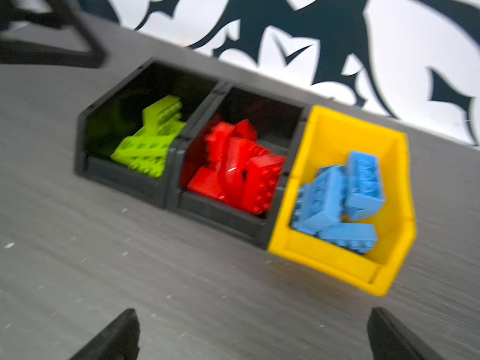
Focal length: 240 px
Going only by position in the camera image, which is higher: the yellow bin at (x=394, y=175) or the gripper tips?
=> the yellow bin at (x=394, y=175)
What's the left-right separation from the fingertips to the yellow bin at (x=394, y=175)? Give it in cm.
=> 14.3 cm right
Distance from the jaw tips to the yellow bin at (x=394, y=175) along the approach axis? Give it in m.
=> 0.173 m
